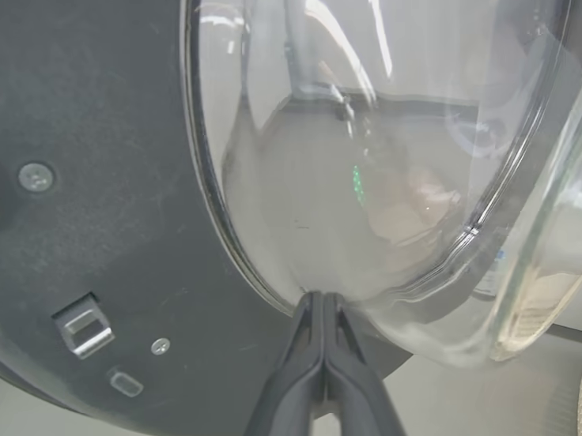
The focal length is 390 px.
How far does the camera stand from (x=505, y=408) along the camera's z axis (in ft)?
1.450

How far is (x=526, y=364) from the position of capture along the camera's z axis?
487mm

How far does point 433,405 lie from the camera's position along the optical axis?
0.455 metres

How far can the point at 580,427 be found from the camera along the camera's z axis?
384 millimetres

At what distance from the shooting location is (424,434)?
428 mm

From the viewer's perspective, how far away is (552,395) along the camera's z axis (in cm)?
44.8
